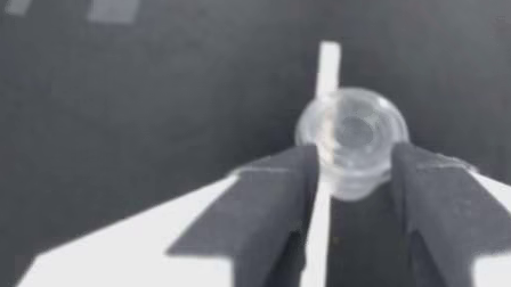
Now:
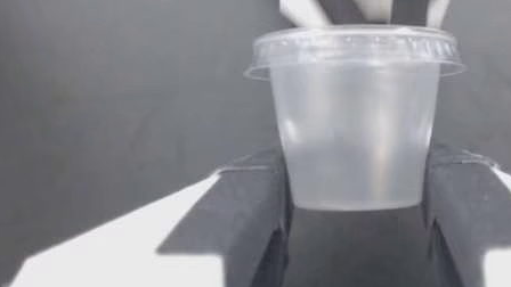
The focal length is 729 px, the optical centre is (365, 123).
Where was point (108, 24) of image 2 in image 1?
out of view
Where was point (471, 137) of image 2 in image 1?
out of view
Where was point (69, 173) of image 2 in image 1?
out of view
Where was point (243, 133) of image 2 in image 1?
out of view
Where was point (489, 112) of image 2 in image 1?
out of view
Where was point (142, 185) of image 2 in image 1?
out of view
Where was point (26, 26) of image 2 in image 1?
out of view
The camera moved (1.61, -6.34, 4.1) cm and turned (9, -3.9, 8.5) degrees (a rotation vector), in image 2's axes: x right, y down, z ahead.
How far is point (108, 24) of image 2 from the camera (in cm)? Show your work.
Match in image 1: out of view, so can't triangulate
Depth ≈ 48.6 cm
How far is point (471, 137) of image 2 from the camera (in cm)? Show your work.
Match in image 1: out of view, so can't triangulate
Depth ≈ 39.6 cm
